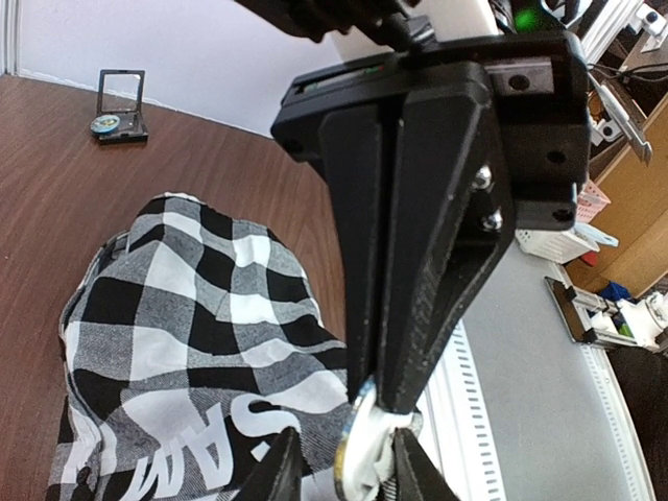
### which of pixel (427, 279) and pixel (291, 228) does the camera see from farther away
pixel (291, 228)

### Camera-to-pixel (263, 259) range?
around 34.1 centimetres

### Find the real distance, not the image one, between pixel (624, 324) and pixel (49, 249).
around 113.9 centimetres

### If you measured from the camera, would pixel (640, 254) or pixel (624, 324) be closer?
pixel (624, 324)

